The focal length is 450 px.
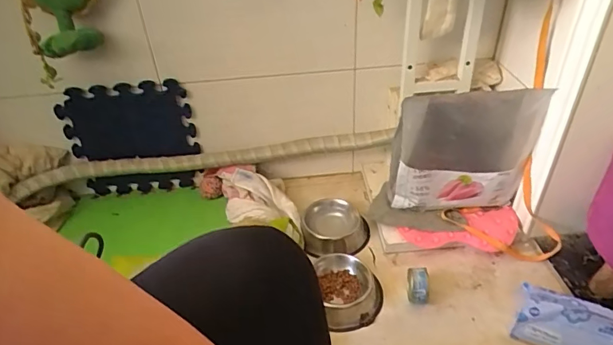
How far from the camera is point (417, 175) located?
3.103 ft

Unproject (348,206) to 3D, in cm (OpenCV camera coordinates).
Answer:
(9.9, 8.0, 104.6)

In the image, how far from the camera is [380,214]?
3.415ft

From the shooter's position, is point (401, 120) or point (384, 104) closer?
point (401, 120)

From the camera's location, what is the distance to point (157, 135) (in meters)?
1.080

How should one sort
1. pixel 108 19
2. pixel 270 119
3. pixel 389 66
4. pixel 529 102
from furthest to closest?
pixel 270 119 > pixel 389 66 > pixel 108 19 > pixel 529 102

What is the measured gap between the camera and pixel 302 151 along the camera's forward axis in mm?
1110

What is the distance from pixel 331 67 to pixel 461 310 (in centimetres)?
60.4

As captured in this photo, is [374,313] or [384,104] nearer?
[374,313]

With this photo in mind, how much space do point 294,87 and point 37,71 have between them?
1.812 feet

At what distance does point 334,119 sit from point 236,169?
1.095 ft

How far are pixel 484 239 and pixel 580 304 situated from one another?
23.0 centimetres

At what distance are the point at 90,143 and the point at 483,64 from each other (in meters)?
0.967

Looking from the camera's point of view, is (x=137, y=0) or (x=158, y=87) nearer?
(x=137, y=0)

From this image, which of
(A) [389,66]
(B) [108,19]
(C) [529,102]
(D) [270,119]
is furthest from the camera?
(D) [270,119]

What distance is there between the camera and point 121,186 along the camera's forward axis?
1.159m

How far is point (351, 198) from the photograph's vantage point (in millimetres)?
1155

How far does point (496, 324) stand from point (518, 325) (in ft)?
0.149

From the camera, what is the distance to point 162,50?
3.378ft

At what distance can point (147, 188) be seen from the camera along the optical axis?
1.178 m

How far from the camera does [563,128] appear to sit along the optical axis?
827mm

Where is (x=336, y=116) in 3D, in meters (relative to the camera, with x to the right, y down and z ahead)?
(0.083, -0.159, 1.251)

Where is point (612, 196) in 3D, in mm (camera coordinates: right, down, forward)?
(531, 41, 771)
